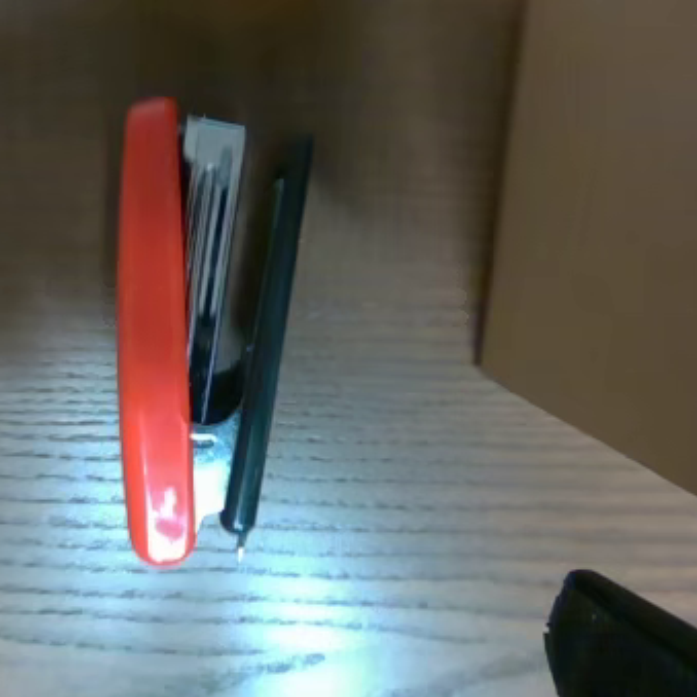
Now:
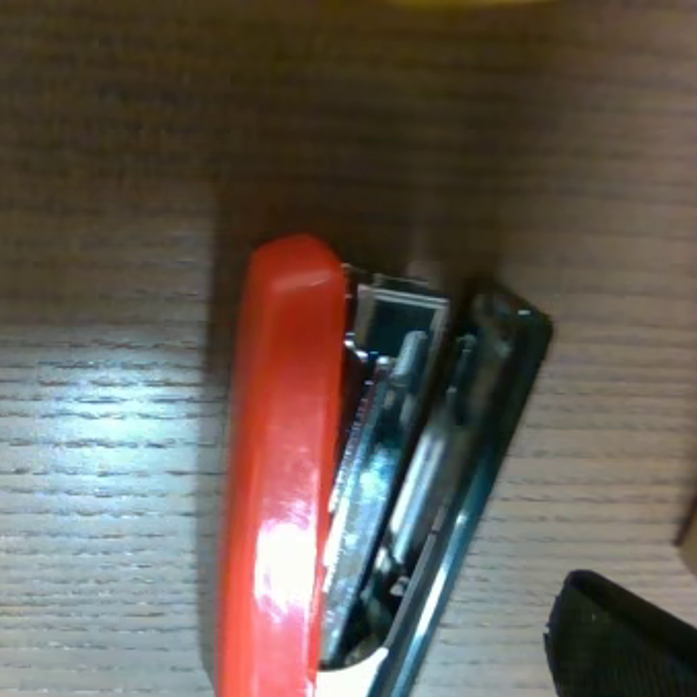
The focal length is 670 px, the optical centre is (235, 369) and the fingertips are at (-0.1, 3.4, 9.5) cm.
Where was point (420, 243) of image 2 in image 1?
[241, 108]
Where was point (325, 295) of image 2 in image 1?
[163, 114]
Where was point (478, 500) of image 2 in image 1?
[284, 286]
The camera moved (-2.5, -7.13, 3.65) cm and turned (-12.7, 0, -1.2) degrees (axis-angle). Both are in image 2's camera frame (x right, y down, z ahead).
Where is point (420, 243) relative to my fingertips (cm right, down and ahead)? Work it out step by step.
Same point in image 1: (241, 108)
Lens distortion: small
Without the rotation = (241, 108) rotated by (12.7, 0, 1.2) degrees = (250, -82)
Shift in y = -82 - 243 = -325 px
Pixels from centre = -82 - 369 = -451 px
Depth = (focal length * move down - pixels from centre * move ahead) / shift = (670 * (-7.13) - (-451) * 3.65) / (-325) = (-4777.1 - (-1646.15)) / (-325) = -3130.95 / (-325) = 9.6 cm
Right of the camera = (x - centre x) * depth / focal length = (420 - 235) * 9.6 / 670 = 2.7 cm
Down from the camera = (y - centre y) * depth / focal length = (243 - 369) * 9.6 / 670 = -1.8 cm
Offset = (right, down, depth) - fingertips = (2.7, -1.8, 9.6) - (-0.1, 3.4, 9.5) = (2.8, -5.2, 0.1) cm
Would closing now pinch that exact spot? no
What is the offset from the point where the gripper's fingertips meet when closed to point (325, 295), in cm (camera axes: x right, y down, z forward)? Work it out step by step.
Same point in image 1: (163, 114)
Lens distortion: small
Without the rotation = (163, 114) rotated by (12.7, 0, 1.2) degrees = (162, -77)
Shift in y = -77 - 295 = -372 px
Pixels from centre = -77 - 369 = -446 px
Depth = (focal length * move down - pixels from centre * move ahead) / shift = (670 * (-7.13) - (-446) * 3.65) / (-372) = (-4777.1 - (-1627.9)) / (-372) = -3149.2 / (-372) = 8.5 cm
Right of the camera = (x - centre x) * depth / focal length = (325 - 235) * 8.5 / 670 = 1.1 cm
Down from the camera = (y - centre y) * depth / focal length = (295 - 369) * 8.5 / 670 = -0.9 cm
Offset = (right, down, depth) - fingertips = (1.1, -0.9, 8.5) - (-0.1, 3.4, 9.5) = (1.2, -4.3, -1.0) cm
Would closing now pinch that exact spot? no
